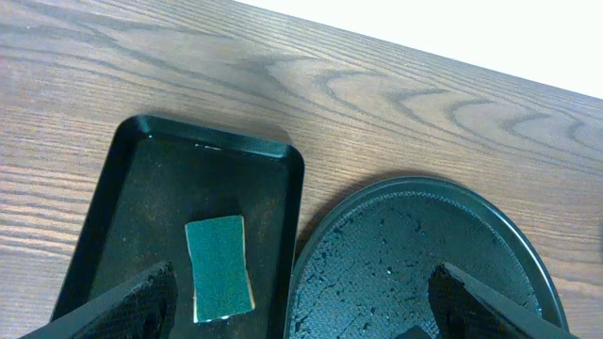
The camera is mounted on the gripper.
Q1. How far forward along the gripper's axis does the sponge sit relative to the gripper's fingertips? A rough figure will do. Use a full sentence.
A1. Only counting the approach direction, the sponge is forward of the fingertip plane by 15 centimeters.

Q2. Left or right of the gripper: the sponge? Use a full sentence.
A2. Relative to my fingers, the sponge is on my left.

